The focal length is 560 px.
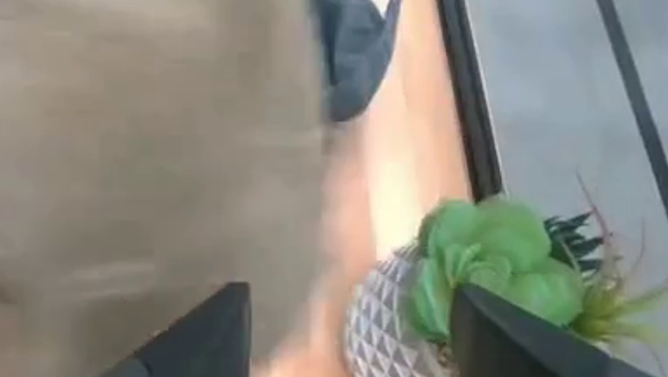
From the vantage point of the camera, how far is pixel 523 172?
1678 millimetres

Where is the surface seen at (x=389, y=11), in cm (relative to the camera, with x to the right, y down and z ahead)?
(4.1, -13.4, 44.1)

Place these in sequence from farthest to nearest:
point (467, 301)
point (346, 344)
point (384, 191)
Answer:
point (384, 191), point (346, 344), point (467, 301)

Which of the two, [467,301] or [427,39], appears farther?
[427,39]

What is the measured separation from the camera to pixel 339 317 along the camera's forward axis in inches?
17.18

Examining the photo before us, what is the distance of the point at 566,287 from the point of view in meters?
0.31

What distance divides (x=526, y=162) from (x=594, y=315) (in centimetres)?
145.7

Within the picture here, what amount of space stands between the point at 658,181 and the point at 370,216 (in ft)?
5.49

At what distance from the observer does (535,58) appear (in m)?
1.87

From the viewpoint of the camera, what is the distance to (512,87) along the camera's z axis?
5.876 ft

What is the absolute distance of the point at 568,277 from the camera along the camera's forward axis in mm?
316

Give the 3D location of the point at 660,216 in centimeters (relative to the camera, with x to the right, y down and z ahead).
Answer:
(99.2, 8.8, 178.2)

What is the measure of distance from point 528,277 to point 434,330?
0.195ft

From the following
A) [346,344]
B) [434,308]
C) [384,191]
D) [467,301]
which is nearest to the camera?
[467,301]

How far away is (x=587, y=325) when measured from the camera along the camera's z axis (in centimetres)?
30.8

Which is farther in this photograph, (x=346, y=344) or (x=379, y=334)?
(x=346, y=344)

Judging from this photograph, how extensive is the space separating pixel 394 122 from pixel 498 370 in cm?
44.5

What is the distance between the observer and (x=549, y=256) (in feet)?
1.06

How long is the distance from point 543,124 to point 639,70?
49.6 cm

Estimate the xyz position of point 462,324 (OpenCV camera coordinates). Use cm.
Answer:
(2.2, 2.4, 9.9)

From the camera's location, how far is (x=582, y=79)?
6.239ft

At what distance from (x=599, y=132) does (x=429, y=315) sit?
5.688 ft
